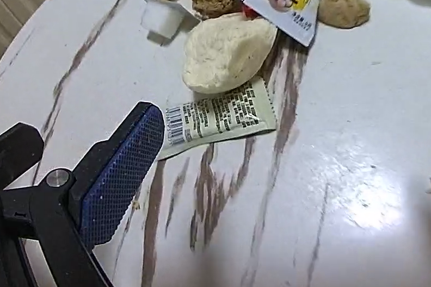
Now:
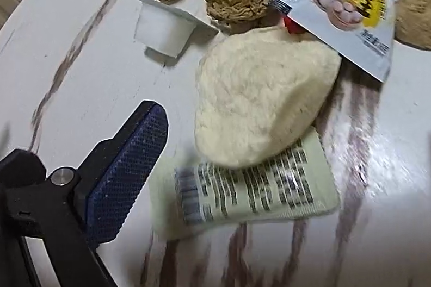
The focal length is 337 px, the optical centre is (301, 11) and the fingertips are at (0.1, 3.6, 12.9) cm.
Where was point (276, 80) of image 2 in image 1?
[233, 36]
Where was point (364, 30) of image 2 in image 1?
[294, 12]
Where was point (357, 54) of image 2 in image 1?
[289, 27]
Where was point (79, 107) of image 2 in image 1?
[94, 80]
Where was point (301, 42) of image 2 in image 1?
[252, 20]
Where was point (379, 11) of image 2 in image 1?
[305, 0]
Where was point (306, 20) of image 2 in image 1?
[255, 5]
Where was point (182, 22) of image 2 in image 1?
[175, 12]
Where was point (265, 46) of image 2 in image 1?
[229, 21]
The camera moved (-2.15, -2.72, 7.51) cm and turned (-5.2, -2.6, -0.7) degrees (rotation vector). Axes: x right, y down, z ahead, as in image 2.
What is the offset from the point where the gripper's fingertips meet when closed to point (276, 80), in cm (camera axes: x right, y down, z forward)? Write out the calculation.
In image 1: (233, 36)
Lens distortion: small
Corrected for the turn = (233, 36) rotated by (5.2, 2.6, 0.7) degrees = (249, 5)
Disparity in y = 5 − 80 = -75 px
Pixels from centre = 5 − 11 = -6 px
Depth = (focal length × move down − pixels from centre × move ahead) ÷ disparity = (337 × (-2.72) − (-6) × 7.51) ÷ (-75) = (-916.64 − (-45.06)) ÷ (-75) = -871.58 ÷ (-75) = 11.6 cm
Right of the camera = (x − centre x) × depth ÷ focal length = (276 − 301) × 11.6 ÷ 337 = -0.9 cm
Down from the camera = (y − centre y) × depth ÷ focal length = (80 − 11) × 11.6 ÷ 337 = 2.4 cm
From the fingertips = (right, down, depth) − fingertips = (-0.9, 2.4, 11.6) − (0.1, 3.6, 12.9) = (-1.0, -1.2, -1.3) cm
Between the fingers? maybe
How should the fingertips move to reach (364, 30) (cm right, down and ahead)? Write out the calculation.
In image 1: (294, 12)
Lens distortion: small
Corrected for the turn = (294, 12) rotated by (5.2, 2.6, 0.7) degrees = (309, -19)
Disparity in x = 309 − 364 = -55 px
Pixels from centre = 309 − 301 = 8 px
Depth = (focal length × move right − pixels from centre × move ahead) ÷ disparity = (337 × (-2.15) − 8 × 7.51) ÷ (-55) = (-724.55 − 60.08) ÷ (-55) = -784.63 ÷ (-55) = 14.3 cm
Right of the camera = (x − centre x) × depth ÷ focal length = (364 − 301) × 14.3 ÷ 337 = 2.7 cm
Down from the camera = (y − centre y) × depth ÷ focal length = (30 − 11) × 14.3 ÷ 337 = 0.8 cm
From the fingertips = (right, down, depth) − fingertips = (2.7, 0.8, 14.3) − (0.1, 3.6, 12.9) = (2.6, -2.8, 1.4) cm
Between the fingers? no
